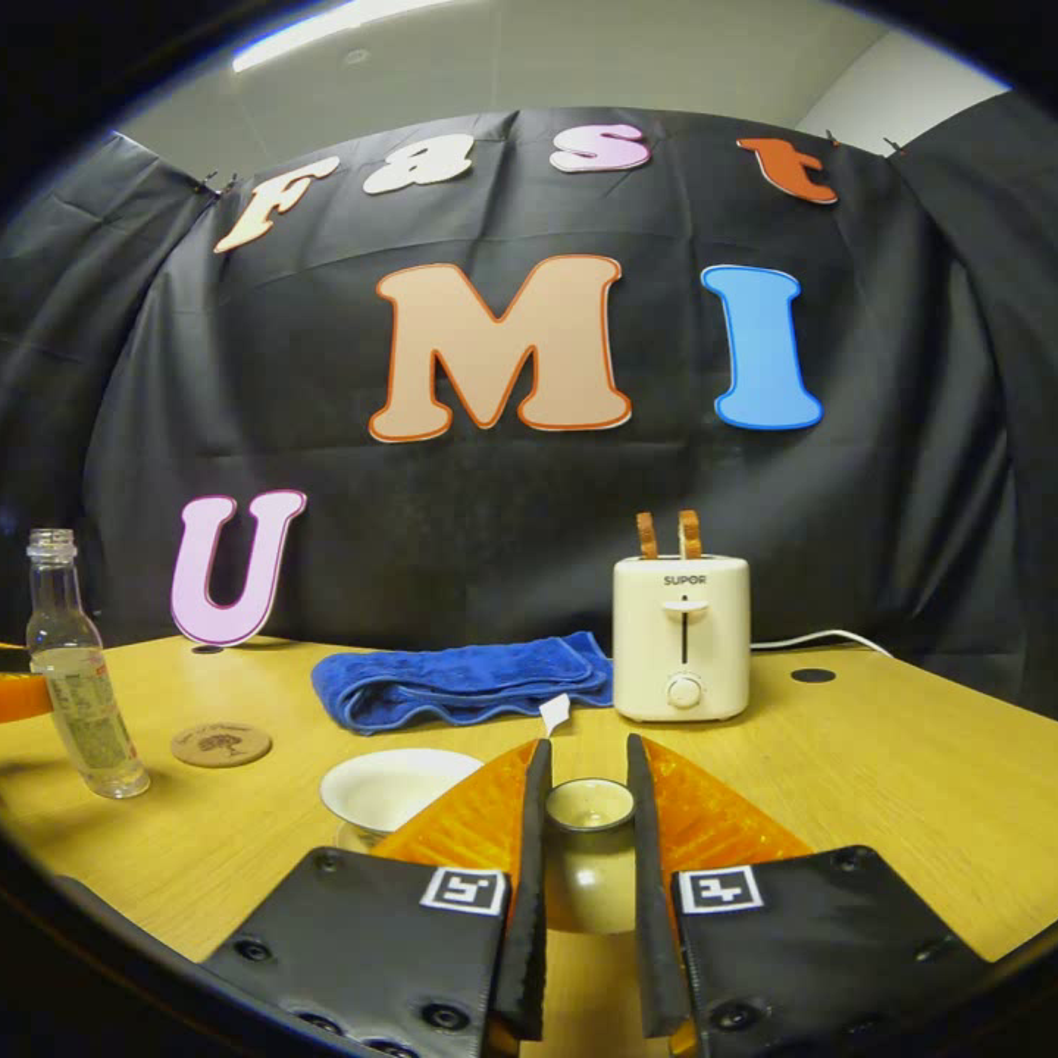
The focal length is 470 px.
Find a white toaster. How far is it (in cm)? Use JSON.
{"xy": [684, 597], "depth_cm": 40.9}
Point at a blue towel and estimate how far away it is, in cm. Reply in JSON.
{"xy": [460, 685], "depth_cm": 46.7}
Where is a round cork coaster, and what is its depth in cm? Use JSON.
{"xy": [219, 744], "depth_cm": 26.8}
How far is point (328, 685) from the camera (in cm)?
40.5
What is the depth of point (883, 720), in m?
0.352
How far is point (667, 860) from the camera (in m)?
0.077
